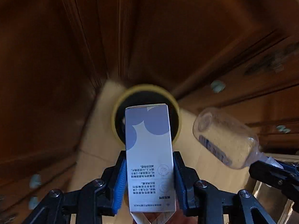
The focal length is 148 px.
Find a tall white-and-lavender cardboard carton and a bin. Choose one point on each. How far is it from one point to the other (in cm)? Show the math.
Tall white-and-lavender cardboard carton: at (148, 155), depth ≈ 10.7 cm
Bin: at (176, 110), depth ≈ 52.5 cm
Gap in the image plane ≈ 11.8 cm
Depth gap = 52.5 - 10.7 = 41.8 cm
Total distance = sqrt(gap in the image plane^2 + depth gap^2) = sqrt(11.8^2 + 41.8^2) = 43.4 cm
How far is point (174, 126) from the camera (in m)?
0.534
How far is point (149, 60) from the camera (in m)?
0.405
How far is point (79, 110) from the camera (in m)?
0.461
